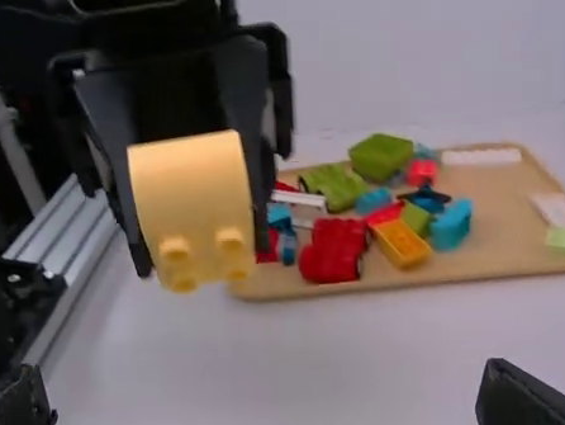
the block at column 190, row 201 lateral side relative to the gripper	left
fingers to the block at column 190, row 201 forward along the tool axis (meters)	0.051
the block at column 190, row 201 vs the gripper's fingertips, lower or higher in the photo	higher
